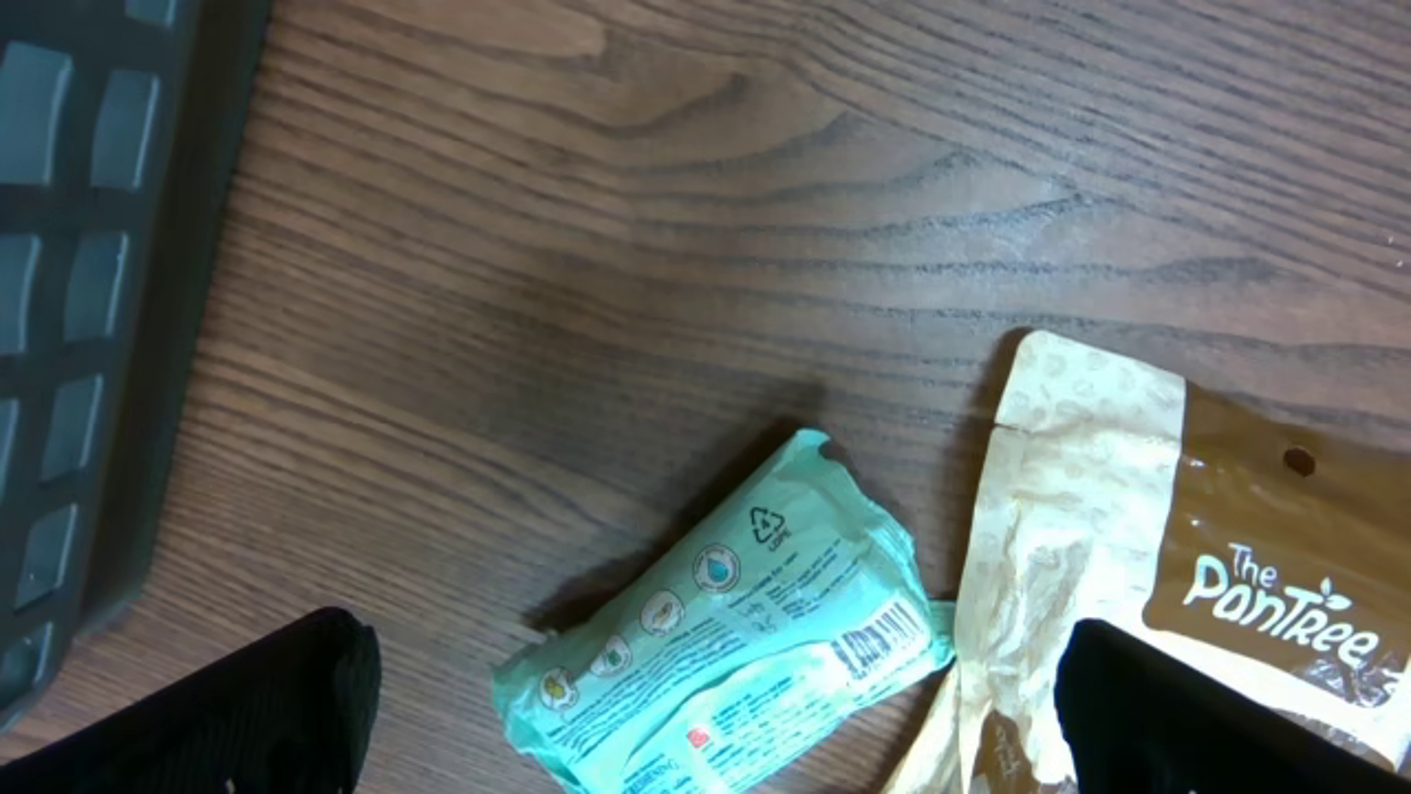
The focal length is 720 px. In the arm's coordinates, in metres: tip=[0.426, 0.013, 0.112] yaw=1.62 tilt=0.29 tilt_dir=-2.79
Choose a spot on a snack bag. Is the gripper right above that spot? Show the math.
Snack bag: pixel (777, 625)
Where the gripper would land: (740, 443)
Gap right in the image ~ 0.011 m
Gap up in the image ~ -0.044 m
Image right, in the arm's axes = (cos(yaw), sin(yaw)) = (cos(1.62), sin(1.62)) = (-0.049, 0.999)
Image up, in the arm's axes = (-sin(yaw), cos(yaw)) = (-0.999, -0.049)
Move = gap right * image right + gap up * image up = 0.011 * (-0.049, 0.999) + (-0.044) * (-0.999, -0.049) = (0.043, 0.013) m
Goal = tip + move = (0.426, 0.013) + (0.043, 0.013) = (0.469, 0.026) m
Length of the move = sqrt(0.043**2 + 0.013**2) = 0.045 m
Lined up (within 0.02 m)? 0.045 >= 0.02, so no
